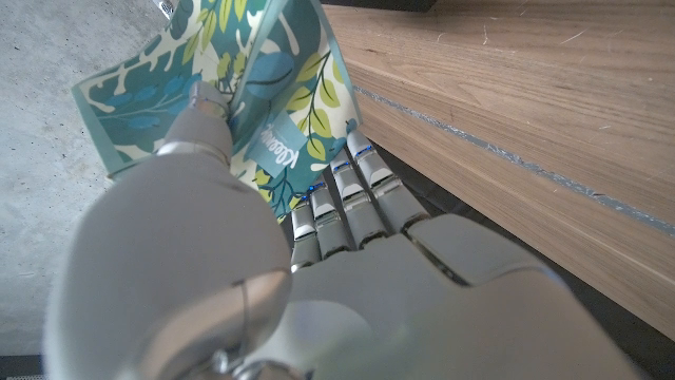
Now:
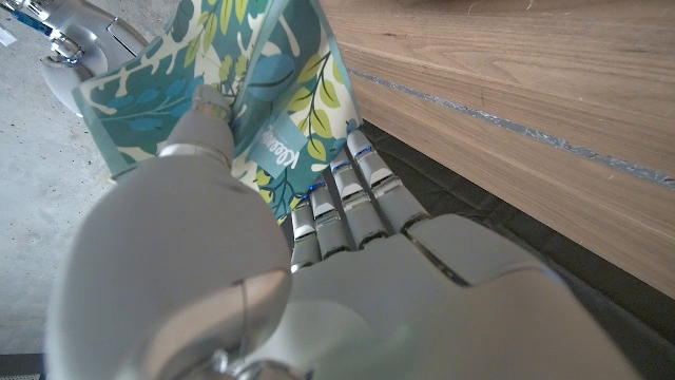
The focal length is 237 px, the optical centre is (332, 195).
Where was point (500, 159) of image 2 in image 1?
[468, 170]
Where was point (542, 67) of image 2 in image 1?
[497, 92]
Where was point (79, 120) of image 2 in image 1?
[55, 112]
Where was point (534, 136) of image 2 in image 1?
[494, 151]
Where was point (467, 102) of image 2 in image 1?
[439, 117]
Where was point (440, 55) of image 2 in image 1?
[415, 73]
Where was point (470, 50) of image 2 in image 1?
[440, 72]
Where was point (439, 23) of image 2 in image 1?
[413, 46]
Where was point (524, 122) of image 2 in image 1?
[486, 139]
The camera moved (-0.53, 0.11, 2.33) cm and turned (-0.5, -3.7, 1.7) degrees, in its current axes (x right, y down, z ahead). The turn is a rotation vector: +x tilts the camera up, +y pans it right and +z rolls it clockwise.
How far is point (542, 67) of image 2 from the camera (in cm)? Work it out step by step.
Match in image 1: (497, 92)
Lens distortion: small, but non-square pixels can throw off triangulation
Estimated depth ≈ 23.9 cm
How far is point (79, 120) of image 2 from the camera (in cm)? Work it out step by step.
Match in image 1: (55, 112)
Lens distortion: small
Without the rotation = (55, 112) rotated by (0.5, 3.7, -1.7) degrees = (86, 123)
Parallax in x = 86 - 79 = 7 px, too small to triangulate
Estimated depth ≈ 71.5 cm
